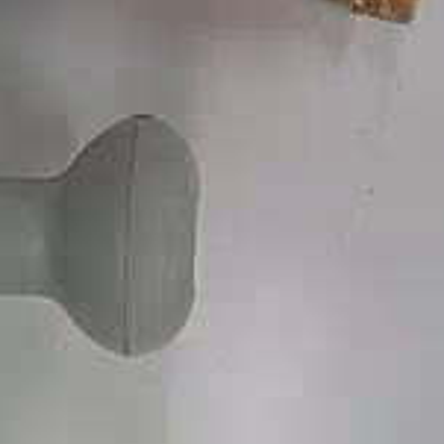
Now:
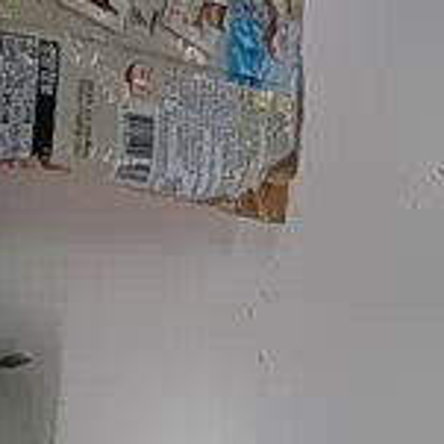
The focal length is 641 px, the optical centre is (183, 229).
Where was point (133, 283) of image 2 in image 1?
[228, 86]
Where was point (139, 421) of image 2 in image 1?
[231, 246]
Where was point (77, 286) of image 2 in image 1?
[163, 82]
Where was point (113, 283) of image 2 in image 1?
[204, 83]
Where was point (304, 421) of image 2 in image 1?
[418, 269]
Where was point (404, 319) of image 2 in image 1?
out of view
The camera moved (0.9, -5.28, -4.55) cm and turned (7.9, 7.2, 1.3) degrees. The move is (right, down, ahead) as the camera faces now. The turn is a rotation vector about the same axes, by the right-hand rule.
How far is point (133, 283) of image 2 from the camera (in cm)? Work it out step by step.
Same point in image 1: (228, 86)
Lens distortion: small
With the camera's turn undone = (228, 86) rotated by (-7.9, -7.2, -1.3) degrees = (145, 177)
Disparity in y = 177 − 283 = -106 px
Pixels from centre = 177 − 229 = -52 px
Depth = (focal length × move down − pixels from centre × move ahead) / disparity = (641 × (-5.28) − (-52) × (-4.55)) / (-106) = (-3384.48 − 236.6) / (-106) = -3621.08 / (-106) = 34.2 cm
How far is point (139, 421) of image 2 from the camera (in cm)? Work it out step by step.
Same point in image 1: (231, 246)
Lens distortion: small
With the camera's turn undone = (231, 246) rotated by (-7.9, -7.2, -1.3) degrees = (152, 335)
Disparity in y = 335 − 421 = -86 px
Pixels from centre = 335 − 229 = 106 px
Depth = (focal length × move down − pixels from centre × move ahead) / disparity = (641 × (-5.28) − 106 × (-4.55)) / (-86) = (-3384.48 − (-482.3)) / (-86) = -2902.18 / (-86) = 33.7 cm
